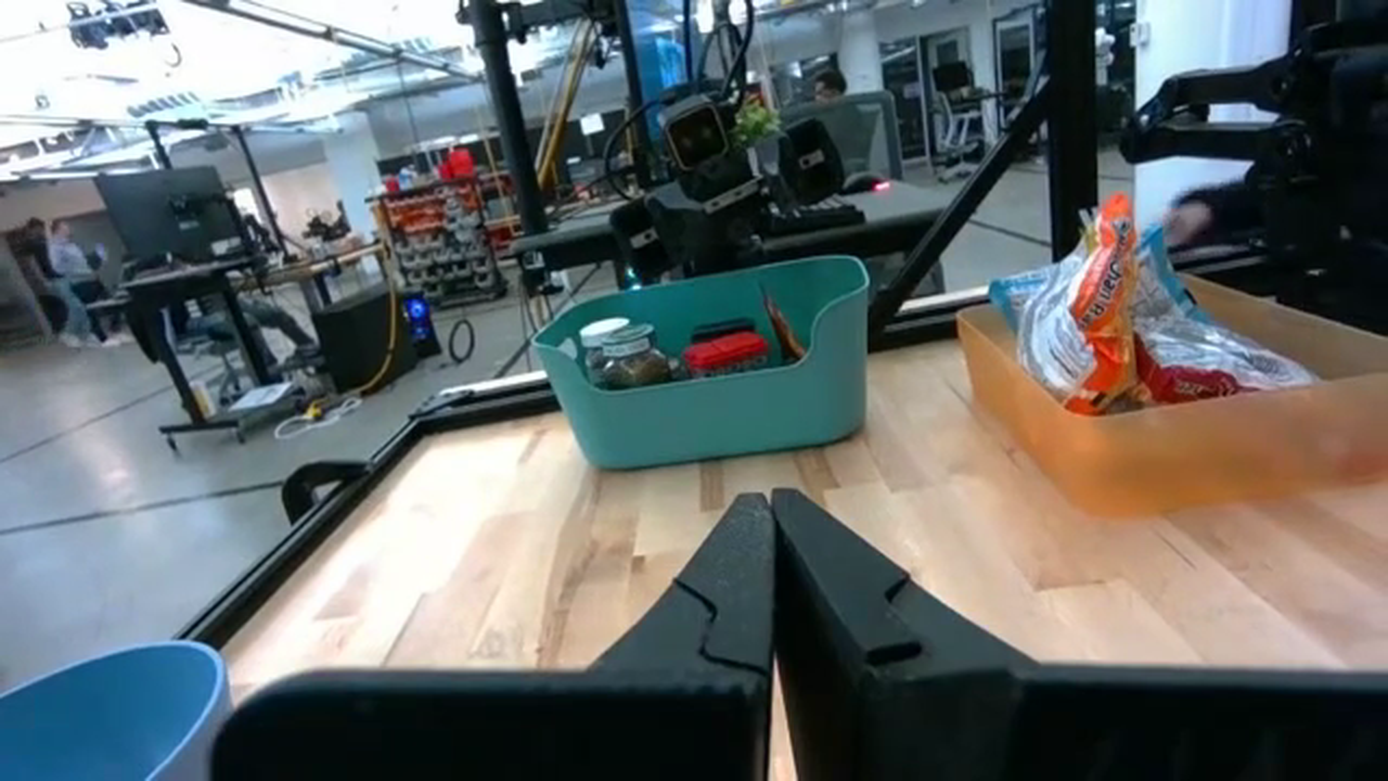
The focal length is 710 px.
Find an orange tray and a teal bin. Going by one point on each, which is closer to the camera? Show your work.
Orange tray: at (1148, 443), depth ≈ 37.2 cm
Teal bin: at (705, 402), depth ≈ 53.9 cm
Comparison: 37.2 < 53.9
Closer to the camera: orange tray
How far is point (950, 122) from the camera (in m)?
4.61
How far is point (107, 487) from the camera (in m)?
3.99
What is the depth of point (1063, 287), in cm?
43.9
